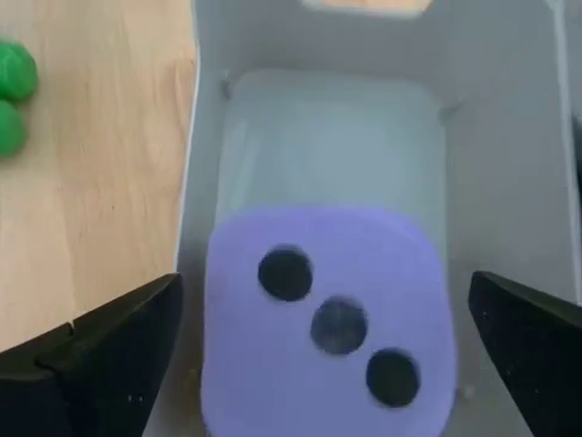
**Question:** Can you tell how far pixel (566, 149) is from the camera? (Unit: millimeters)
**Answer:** Close to 142 mm.

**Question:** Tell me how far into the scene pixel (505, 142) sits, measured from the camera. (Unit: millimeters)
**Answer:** It's 171 mm away.

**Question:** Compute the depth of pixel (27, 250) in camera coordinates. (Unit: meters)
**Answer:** 0.195 m from the camera.

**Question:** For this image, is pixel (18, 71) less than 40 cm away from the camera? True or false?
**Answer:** true

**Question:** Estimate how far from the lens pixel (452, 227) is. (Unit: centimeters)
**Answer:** About 20.3 cm.

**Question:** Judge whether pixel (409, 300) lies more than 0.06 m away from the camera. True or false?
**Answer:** true

